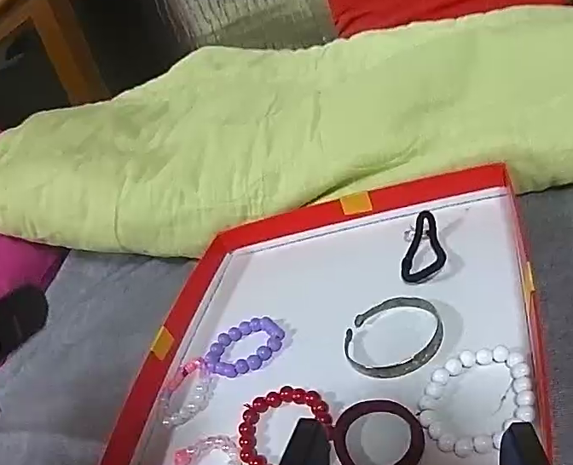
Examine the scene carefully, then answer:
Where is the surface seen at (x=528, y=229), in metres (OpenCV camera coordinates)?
(0.173, -0.005, 0.350)

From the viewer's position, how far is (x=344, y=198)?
43.3 centimetres

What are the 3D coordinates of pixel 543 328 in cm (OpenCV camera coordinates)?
(14.6, 5.4, 27.0)

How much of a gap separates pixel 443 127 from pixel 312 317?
193 millimetres

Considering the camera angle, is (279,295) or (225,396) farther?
(279,295)

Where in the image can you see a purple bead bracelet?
(248,348)

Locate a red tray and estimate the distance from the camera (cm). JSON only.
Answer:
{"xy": [163, 370], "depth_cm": 37.7}

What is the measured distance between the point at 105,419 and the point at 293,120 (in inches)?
12.13

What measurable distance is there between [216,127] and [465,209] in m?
0.27

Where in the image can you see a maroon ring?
(378, 438)

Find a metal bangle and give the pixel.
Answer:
(393, 335)

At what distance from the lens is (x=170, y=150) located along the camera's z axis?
1.785ft

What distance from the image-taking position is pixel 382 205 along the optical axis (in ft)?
1.39

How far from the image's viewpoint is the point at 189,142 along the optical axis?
1.748 feet

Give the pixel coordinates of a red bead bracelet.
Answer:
(263,405)

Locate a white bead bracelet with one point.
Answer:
(478, 399)

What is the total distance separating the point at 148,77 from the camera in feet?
3.60

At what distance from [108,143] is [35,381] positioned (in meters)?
0.27

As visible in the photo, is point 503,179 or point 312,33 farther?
point 312,33

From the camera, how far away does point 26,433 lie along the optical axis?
0.41 metres

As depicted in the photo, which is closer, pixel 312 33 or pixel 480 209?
pixel 480 209

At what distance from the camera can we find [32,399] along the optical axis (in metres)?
0.45

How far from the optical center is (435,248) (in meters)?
0.36
